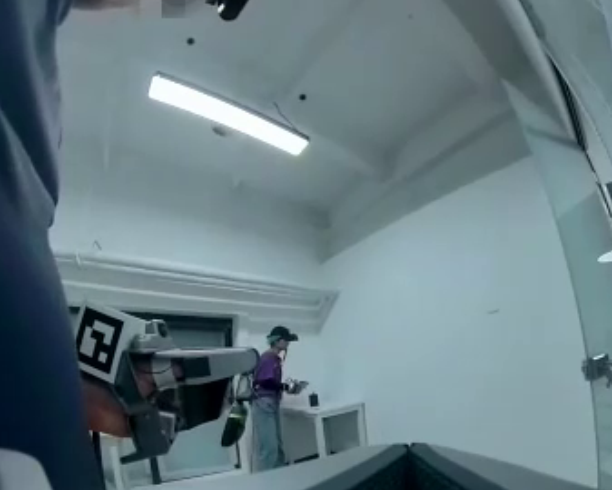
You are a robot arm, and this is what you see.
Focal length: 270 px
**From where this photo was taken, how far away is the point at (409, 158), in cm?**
271.4 cm.

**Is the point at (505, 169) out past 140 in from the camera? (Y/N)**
N.

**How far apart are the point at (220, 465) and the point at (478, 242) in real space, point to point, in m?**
3.418 m.

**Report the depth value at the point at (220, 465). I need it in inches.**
98.4 in.

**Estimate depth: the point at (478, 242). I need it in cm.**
177.1 cm.

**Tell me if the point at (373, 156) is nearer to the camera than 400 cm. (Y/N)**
Y.

